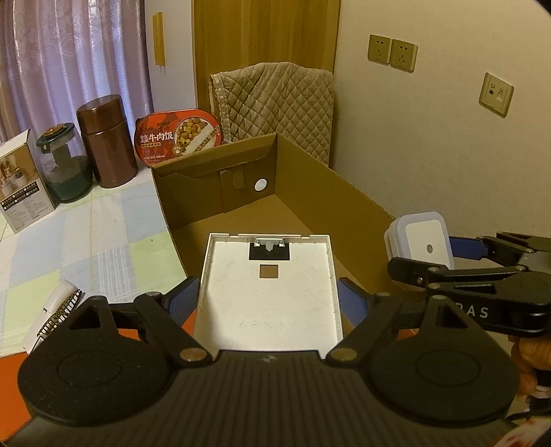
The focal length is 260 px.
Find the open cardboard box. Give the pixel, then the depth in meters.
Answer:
(310, 193), 0.394 meters

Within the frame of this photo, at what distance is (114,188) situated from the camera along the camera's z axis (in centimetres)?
50.9

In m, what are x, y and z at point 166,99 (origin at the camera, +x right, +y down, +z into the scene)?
(-0.419, -0.487, 0.906)

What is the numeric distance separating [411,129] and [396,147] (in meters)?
0.087

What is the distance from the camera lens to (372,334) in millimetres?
68

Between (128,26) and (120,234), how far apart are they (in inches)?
48.11

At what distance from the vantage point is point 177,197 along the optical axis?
38.6 cm

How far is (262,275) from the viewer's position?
0.536ft

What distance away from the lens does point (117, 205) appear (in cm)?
46.6

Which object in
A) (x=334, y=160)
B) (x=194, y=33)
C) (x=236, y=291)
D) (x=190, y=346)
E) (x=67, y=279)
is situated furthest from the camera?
(x=334, y=160)

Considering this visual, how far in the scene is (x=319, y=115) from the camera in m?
0.791

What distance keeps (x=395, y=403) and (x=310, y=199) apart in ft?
1.214

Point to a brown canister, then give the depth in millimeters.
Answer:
(107, 141), 451 millimeters

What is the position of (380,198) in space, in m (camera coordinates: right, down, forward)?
(0.399, -0.074, 0.864)

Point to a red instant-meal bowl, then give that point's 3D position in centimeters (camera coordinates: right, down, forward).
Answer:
(179,136), at (-20.4, -18.8, 53.7)

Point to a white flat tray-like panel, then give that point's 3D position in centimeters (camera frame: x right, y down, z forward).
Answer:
[269, 285], at (0.0, 4.2, 15.8)

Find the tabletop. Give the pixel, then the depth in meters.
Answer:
[86, 241], 0.392 meters

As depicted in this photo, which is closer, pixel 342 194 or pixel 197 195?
pixel 342 194

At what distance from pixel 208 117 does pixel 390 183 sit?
2.036ft

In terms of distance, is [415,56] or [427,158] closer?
[415,56]

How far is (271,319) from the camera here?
143 mm

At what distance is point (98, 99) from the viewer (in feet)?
1.441

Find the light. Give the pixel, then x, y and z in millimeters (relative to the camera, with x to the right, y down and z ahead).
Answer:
(425, 241), at (133, 19, 190)
